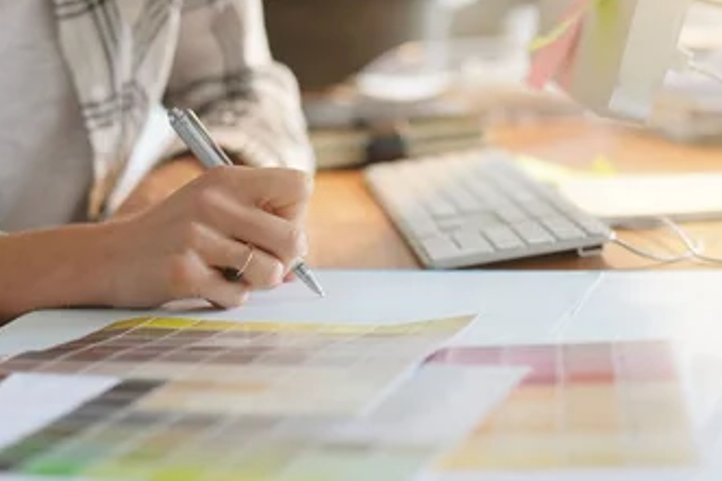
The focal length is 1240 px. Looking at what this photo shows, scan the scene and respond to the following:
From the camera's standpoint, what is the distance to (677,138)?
1.17 metres

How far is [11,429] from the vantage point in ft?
1.48

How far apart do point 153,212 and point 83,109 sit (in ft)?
1.06

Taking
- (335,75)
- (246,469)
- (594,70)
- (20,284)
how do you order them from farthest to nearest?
(335,75), (594,70), (20,284), (246,469)

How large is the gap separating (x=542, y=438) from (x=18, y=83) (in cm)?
67

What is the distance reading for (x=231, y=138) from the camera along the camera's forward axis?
0.95m

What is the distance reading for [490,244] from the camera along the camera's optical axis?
762 millimetres

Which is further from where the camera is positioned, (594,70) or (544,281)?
(594,70)

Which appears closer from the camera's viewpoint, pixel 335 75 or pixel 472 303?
pixel 472 303

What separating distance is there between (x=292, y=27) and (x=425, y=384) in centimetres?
101

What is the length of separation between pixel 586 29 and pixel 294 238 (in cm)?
34

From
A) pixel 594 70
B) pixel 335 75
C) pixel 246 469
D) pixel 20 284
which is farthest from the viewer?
pixel 335 75

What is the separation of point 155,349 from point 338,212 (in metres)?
0.41

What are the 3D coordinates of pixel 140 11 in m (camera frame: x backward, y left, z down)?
(-1.00, 0.18, -0.18)

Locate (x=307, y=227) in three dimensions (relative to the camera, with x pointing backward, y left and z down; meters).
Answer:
(-0.90, 0.04, -0.01)

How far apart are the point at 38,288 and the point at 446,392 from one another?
0.93 feet

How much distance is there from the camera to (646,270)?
0.71m

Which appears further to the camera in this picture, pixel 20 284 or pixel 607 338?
pixel 20 284

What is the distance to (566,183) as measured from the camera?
1.01 meters

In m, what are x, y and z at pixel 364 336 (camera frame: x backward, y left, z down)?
(-0.58, 0.00, 0.04)

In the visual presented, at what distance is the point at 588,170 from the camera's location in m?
1.06

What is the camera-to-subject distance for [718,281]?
67 centimetres

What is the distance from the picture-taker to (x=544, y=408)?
0.45 meters
